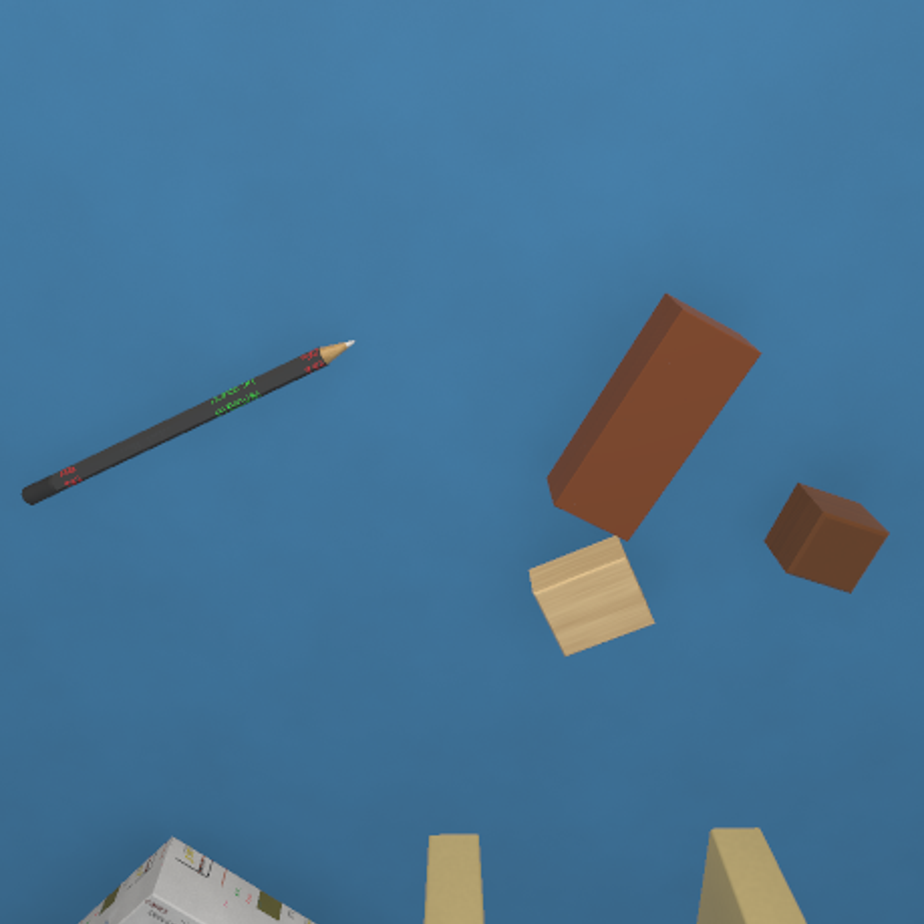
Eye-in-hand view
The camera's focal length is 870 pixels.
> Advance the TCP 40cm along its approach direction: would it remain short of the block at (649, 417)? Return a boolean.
false
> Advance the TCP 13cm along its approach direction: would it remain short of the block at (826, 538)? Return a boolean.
true
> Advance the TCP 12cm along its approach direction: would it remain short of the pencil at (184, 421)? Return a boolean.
true
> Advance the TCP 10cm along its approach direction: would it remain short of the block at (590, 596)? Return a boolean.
true
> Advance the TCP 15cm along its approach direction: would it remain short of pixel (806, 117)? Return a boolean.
true
